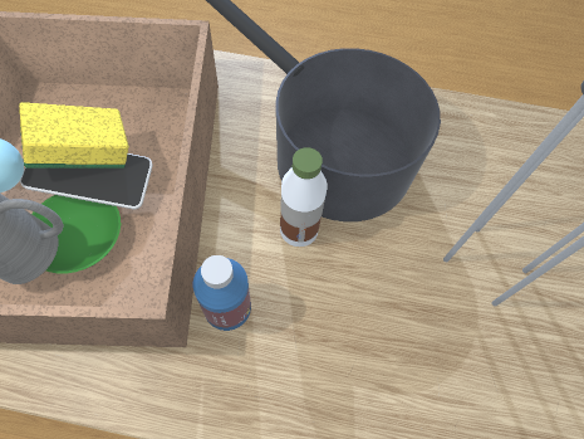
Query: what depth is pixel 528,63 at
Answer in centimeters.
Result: 172.4 centimeters
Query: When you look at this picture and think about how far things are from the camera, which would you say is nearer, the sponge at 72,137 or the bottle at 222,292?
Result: The bottle
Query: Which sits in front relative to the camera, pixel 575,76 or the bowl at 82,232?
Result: The bowl at 82,232
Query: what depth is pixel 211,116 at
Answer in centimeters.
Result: 65.3 centimeters
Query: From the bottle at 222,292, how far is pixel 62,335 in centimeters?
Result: 18.4 centimeters
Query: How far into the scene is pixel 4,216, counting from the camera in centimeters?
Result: 45.7 centimeters
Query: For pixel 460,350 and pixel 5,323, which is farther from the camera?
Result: Pixel 460,350
